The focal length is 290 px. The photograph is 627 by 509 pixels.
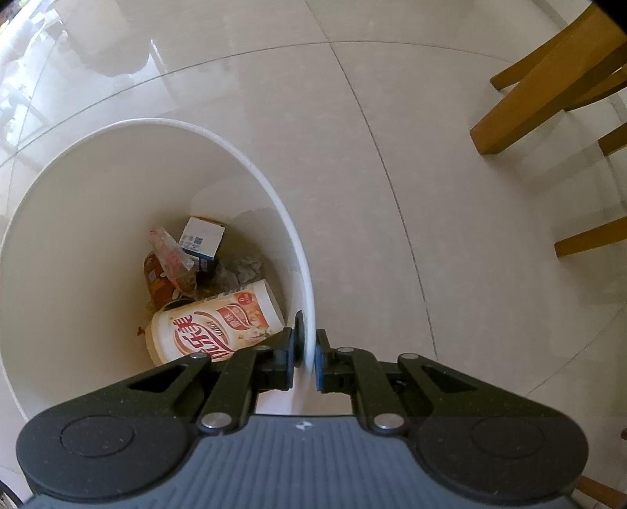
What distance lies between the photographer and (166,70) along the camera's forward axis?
414 millimetres

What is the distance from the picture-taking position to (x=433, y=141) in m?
0.428

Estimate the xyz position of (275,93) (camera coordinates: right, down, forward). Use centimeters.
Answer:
(-3.5, -27.0, 41.9)

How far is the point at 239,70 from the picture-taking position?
0.421 metres

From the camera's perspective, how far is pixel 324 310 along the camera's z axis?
38.7cm

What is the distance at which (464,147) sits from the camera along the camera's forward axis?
1.420 ft

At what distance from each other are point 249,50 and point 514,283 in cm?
61.9

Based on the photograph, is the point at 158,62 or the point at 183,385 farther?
the point at 158,62

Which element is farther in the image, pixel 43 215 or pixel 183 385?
pixel 43 215

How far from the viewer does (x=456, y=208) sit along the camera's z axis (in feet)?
1.367

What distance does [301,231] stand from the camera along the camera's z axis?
396 millimetres

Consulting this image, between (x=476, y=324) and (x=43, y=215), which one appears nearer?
(x=43, y=215)

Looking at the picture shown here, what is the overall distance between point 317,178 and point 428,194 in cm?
17.2

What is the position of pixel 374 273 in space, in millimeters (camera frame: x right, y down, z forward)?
(105, 14, 396)

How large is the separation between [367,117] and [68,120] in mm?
554

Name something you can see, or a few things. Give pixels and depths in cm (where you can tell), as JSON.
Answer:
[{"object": "small blue-and-white carton", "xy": [202, 237]}, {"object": "printed paper cup", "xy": [214, 327], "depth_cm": 25.3}, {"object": "white trash bin", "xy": [118, 165]}]

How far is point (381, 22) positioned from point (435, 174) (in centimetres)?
38.0

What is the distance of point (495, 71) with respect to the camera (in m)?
0.474
